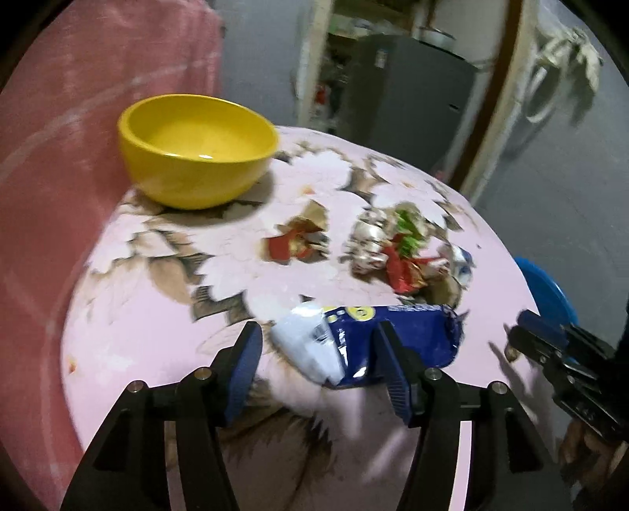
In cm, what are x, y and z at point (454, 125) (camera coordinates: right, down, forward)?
(70.3, -70.9, 92.6)

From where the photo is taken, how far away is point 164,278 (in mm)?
125

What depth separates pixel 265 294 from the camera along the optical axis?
0.472 ft

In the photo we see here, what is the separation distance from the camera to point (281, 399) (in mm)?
103

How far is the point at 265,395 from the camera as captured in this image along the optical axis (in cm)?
10.3

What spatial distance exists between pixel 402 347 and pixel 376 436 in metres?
0.055

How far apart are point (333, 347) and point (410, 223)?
0.119m

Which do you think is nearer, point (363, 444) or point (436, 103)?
point (363, 444)

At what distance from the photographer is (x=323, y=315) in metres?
0.116

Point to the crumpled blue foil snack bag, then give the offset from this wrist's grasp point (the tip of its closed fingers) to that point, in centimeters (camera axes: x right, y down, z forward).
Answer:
[422,334], offset (6.3, 0.6, -0.3)

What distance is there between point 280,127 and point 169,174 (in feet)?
0.789

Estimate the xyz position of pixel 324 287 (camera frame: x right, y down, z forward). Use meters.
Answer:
(0.006, 0.015, 0.162)

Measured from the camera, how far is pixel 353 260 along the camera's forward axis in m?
0.179

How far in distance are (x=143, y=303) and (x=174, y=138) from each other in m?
0.174

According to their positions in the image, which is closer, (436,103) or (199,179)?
(199,179)

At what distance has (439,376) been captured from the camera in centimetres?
7.0

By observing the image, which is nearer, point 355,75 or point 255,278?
point 255,278

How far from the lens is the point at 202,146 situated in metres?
0.210
